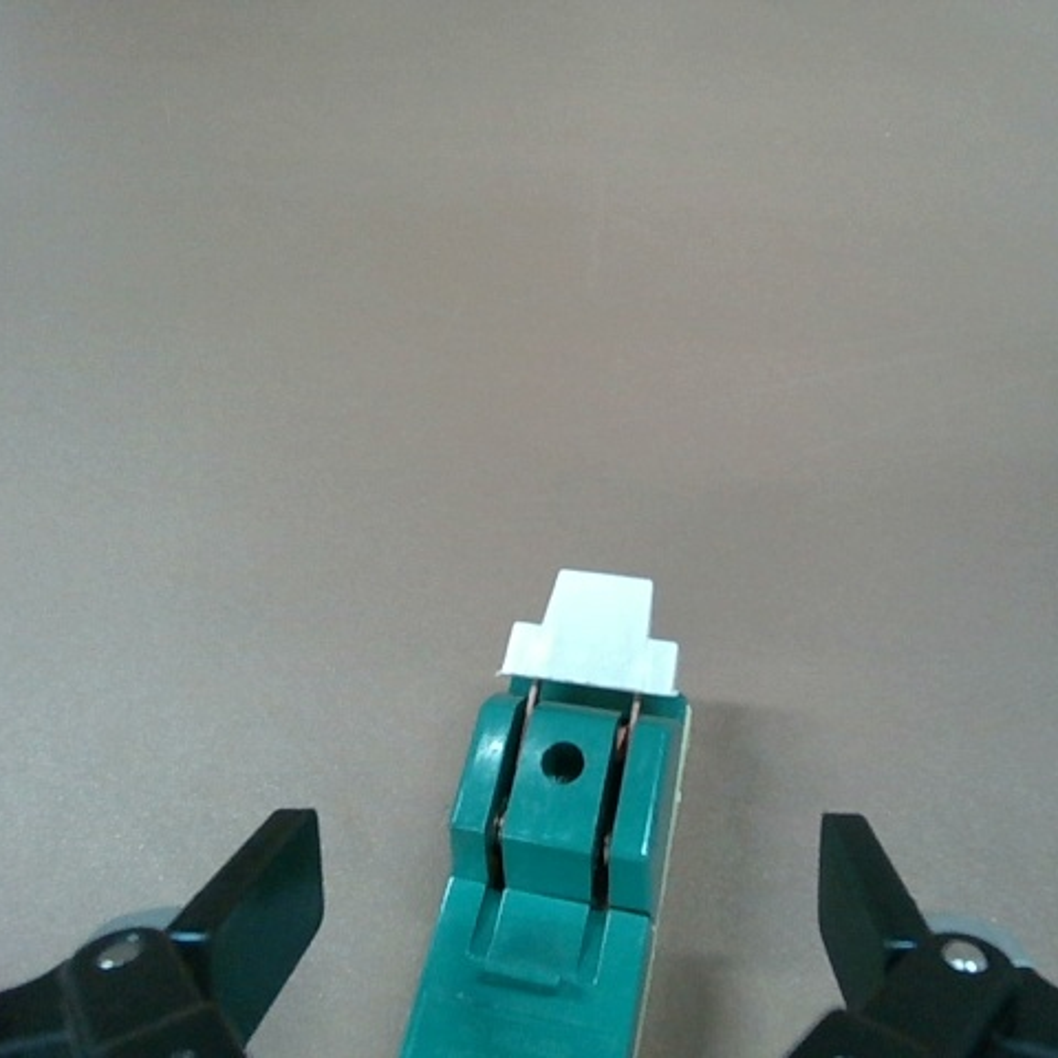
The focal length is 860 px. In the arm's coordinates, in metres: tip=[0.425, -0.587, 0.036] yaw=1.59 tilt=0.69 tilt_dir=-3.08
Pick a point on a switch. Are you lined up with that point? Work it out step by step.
Switch: at (563, 849)
Spot straight below the gripper: (570, 861)
Gap right in the image ≈ -0.001 m
Gap up in the image ≈ 0.001 m
Image right, in the arm's axes = (cos(yaw), sin(yaw)) = (cos(1.59), sin(1.59)) = (-0.019, 1.000)
Image up, in the arm's axes = (-sin(yaw), cos(yaw)) = (-1.000, -0.019)
Move = gap right × image right + gap up × image up = -0.001 × (-0.019, 1.000) + 0.001 × (-1.000, -0.019) = (-0.001, -0.001) m
New position = tip + move = (0.425, -0.587) + (-0.001, -0.001) = (0.424, -0.588) m
Length of the move = √((-0.001)² + (-0.001)²) = 0.001 m
Lined up (within 0.02 m)? 0.001 < 0.02, so yes
